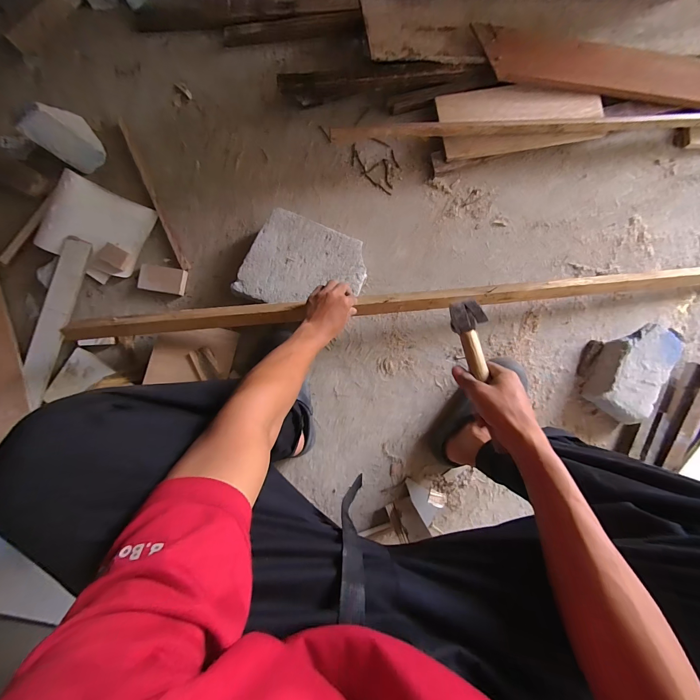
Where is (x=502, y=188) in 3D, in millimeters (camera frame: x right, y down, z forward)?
(367, -387, 768)

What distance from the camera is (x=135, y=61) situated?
756 millimetres

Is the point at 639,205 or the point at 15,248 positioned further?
the point at 639,205

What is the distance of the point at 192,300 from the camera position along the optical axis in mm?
731

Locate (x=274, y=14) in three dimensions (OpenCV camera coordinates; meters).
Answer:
(-0.180, -0.794, 0.755)

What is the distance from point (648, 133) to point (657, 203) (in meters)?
0.174

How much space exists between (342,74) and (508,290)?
602 millimetres

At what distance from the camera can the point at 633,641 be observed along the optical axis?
26.1cm

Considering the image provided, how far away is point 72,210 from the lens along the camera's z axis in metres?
0.671

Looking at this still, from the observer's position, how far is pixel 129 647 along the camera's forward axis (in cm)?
15.5

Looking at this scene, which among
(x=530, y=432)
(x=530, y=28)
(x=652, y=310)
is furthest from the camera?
(x=652, y=310)

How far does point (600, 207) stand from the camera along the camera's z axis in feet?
2.528

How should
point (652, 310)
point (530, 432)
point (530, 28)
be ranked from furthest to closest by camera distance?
point (652, 310)
point (530, 28)
point (530, 432)

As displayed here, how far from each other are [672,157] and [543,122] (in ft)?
1.231

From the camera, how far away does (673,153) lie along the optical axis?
78.6cm

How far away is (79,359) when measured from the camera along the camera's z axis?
698 millimetres

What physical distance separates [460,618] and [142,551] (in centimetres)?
35.0

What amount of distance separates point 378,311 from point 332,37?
2.258 ft

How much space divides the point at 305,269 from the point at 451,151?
0.441 metres

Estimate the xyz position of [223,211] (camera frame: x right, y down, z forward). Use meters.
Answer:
(-0.293, -0.323, 0.742)

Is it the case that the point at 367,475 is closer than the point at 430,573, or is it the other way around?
the point at 430,573

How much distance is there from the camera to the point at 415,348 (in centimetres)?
74.8
